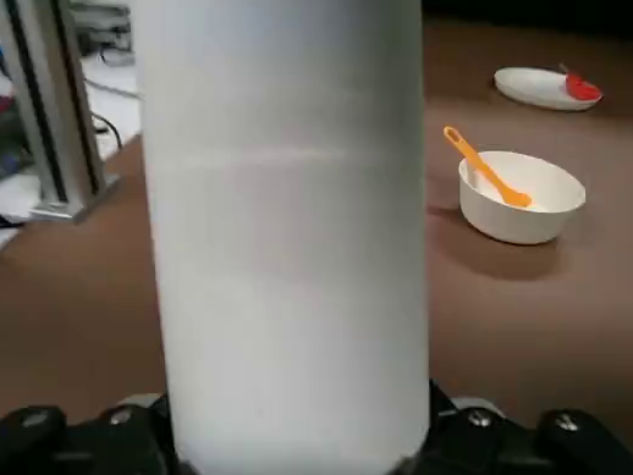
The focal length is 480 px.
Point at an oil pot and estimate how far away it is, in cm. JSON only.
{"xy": [286, 204], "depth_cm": 8.2}
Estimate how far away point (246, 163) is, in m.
0.080
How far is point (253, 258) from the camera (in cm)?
8.3
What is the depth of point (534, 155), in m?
0.623
